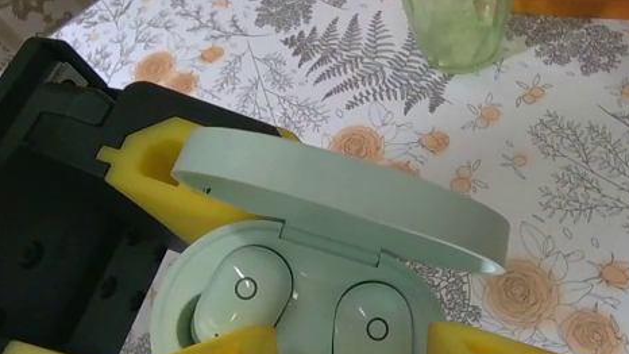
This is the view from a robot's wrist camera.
### Someone wants to drag the mint-green oval plastic charging case at [351, 216] to the tiny pale whitish plastic earbud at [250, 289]. Do they drag it right or left in the picture?
left

### Image-space vertical direction needed to move the tiny pale whitish plastic earbud onto the mint-green oval plastic charging case at [351, 216]: up or down?
up

